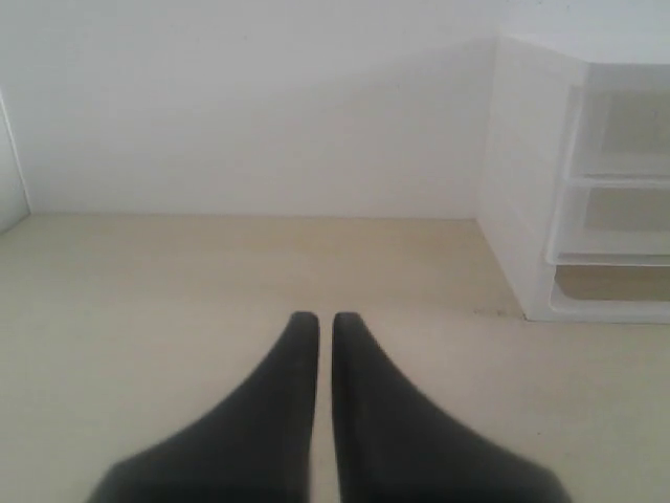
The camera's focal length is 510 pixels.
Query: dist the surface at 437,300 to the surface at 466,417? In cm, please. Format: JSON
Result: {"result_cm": 12.9}
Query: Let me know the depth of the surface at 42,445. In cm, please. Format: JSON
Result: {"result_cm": 29.7}
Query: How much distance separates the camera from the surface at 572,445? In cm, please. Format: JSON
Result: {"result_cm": 30.6}
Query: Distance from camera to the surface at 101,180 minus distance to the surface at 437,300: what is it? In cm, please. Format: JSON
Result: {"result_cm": 15.4}
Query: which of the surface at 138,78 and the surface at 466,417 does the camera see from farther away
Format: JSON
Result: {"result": "surface at 138,78"}
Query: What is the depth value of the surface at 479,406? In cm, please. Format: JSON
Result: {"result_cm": 33.2}
